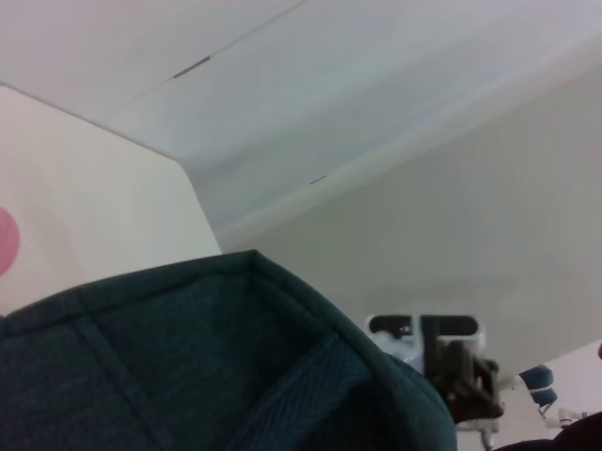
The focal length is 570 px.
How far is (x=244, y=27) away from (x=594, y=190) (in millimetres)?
1071

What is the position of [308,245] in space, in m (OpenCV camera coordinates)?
(0.034, 0.046, 1.489)

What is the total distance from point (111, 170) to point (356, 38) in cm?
31.0

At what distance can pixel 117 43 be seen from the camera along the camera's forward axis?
1.592 feet

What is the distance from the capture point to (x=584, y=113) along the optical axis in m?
1.306

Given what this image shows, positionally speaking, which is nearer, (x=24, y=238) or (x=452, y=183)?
(x=24, y=238)

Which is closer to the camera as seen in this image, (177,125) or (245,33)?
(245,33)

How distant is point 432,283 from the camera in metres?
1.435

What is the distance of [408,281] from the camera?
1446 millimetres

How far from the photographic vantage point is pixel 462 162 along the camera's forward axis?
54.56 inches

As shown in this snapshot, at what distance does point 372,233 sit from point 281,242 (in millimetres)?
237

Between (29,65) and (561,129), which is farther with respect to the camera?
(561,129)

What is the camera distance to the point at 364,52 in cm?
70.0

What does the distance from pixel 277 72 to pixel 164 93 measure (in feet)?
0.445

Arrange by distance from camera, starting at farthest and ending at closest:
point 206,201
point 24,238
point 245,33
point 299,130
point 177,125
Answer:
point 206,201 > point 299,130 > point 177,125 > point 245,33 > point 24,238

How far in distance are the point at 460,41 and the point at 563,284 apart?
0.800 meters

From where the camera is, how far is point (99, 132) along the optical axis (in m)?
0.610

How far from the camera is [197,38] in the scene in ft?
1.724

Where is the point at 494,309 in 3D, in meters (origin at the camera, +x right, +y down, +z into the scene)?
(0.487, 0.200, 1.411)

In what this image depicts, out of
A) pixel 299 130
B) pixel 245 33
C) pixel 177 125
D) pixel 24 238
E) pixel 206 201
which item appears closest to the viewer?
pixel 24 238

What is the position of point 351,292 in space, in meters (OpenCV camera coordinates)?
(0.145, 0.168, 1.479)

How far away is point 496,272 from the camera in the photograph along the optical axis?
1.398m

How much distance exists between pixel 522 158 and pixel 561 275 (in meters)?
0.293
